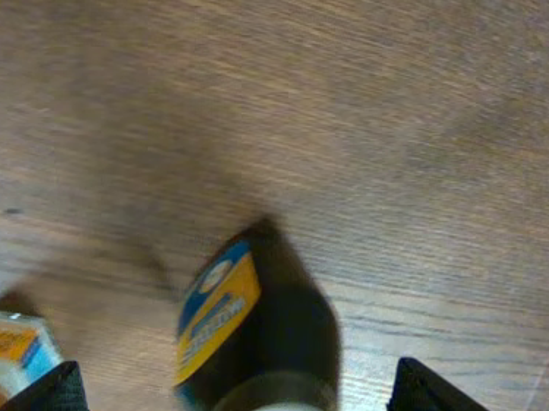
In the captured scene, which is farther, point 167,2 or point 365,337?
point 365,337

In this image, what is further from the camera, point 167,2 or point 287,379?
point 167,2

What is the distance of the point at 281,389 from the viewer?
0.299 feet

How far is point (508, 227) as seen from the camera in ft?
0.635

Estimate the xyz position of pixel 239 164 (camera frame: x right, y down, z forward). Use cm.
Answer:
(-1.3, -1.5, 17.2)

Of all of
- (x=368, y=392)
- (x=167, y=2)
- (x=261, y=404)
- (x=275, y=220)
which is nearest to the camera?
(x=261, y=404)

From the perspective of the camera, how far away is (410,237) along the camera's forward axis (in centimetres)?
18.8

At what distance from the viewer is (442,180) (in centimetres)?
18.5

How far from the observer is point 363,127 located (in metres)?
0.176

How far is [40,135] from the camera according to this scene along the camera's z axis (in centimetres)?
16.0

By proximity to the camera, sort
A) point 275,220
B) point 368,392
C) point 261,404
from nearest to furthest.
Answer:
point 261,404 < point 275,220 < point 368,392

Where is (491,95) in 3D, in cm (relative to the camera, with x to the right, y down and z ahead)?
(7.9, -4.0, 18.0)

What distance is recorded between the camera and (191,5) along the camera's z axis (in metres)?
0.158

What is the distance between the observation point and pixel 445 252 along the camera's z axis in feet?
0.630

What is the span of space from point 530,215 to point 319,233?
0.278ft

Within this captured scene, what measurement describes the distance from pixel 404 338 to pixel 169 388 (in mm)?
99

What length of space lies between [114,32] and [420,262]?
14.1 cm

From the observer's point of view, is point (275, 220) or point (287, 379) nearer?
point (287, 379)

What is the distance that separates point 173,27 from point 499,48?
0.116 meters

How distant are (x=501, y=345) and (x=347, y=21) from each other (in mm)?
148

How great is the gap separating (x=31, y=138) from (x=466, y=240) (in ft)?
0.548

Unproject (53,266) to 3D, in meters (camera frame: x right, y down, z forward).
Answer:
(-0.082, 0.023, 0.170)

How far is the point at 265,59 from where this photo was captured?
16.5 centimetres
